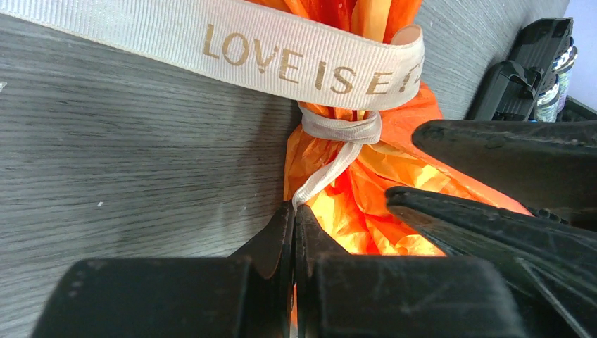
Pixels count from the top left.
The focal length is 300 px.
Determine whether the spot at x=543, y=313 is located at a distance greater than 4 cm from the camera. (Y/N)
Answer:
Y
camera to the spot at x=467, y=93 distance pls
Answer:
35.2 cm
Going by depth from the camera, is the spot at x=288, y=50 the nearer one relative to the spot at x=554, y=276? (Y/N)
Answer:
N
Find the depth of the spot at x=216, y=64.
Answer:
10.3 cm
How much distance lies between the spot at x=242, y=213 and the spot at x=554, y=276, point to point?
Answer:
12.6 cm
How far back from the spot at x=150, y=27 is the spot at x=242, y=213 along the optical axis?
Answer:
6.6 cm
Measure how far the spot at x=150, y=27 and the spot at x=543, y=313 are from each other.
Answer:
14.3 cm
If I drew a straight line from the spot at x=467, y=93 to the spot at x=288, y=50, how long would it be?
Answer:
32.6 cm
